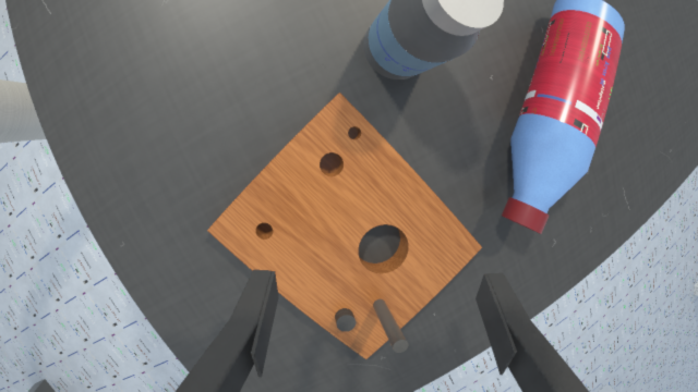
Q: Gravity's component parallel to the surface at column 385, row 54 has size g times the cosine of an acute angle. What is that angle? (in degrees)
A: 0 deg
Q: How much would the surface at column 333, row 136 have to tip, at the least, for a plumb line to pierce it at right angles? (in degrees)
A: 0 deg
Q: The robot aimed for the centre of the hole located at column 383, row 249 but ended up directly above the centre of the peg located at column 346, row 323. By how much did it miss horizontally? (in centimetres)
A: 5.0cm
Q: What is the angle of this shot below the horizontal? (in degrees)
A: 77 deg
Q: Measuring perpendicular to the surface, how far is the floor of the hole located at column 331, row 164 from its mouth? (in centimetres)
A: 1.7cm
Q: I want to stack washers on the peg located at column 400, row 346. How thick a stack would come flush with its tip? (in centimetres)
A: 4.8cm
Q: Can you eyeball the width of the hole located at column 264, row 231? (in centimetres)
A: 1.0cm
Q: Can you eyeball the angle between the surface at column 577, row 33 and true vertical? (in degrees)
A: 39 deg
